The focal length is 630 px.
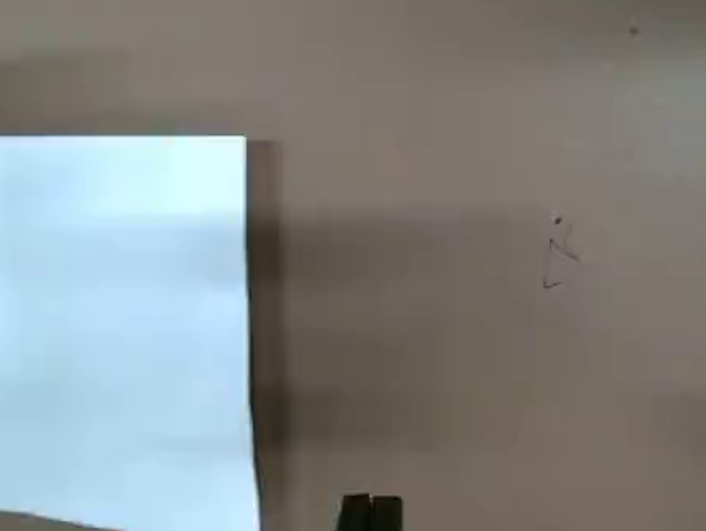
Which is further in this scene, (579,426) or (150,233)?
(150,233)

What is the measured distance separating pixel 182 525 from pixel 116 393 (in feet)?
0.25

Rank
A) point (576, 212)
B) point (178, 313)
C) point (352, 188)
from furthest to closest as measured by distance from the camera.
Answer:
point (178, 313), point (352, 188), point (576, 212)

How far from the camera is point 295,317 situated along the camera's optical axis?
297mm

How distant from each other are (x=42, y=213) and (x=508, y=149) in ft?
0.74

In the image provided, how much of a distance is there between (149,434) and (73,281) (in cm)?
8.6

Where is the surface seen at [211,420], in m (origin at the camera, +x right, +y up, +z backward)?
(-0.069, -0.077, -0.312)

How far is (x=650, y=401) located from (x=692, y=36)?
150 mm

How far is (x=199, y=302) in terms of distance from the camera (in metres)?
0.31

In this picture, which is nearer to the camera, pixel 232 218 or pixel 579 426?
pixel 579 426

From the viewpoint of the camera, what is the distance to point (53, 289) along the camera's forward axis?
1.071 feet

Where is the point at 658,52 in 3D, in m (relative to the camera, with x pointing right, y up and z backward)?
(0.121, 0.084, -0.241)

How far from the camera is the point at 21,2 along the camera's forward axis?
31.4cm

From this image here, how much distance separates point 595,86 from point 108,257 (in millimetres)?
237

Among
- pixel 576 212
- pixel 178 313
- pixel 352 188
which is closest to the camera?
pixel 576 212

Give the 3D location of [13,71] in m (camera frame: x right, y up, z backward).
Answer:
(-0.162, 0.092, -0.320)

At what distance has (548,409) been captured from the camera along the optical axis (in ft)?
0.88

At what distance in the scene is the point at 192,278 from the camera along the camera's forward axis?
1.001 feet

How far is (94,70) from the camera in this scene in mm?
309

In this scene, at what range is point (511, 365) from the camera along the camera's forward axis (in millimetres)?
272

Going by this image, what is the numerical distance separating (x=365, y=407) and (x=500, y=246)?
99 millimetres

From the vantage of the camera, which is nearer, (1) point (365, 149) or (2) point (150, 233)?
(1) point (365, 149)

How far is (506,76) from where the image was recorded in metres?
0.26
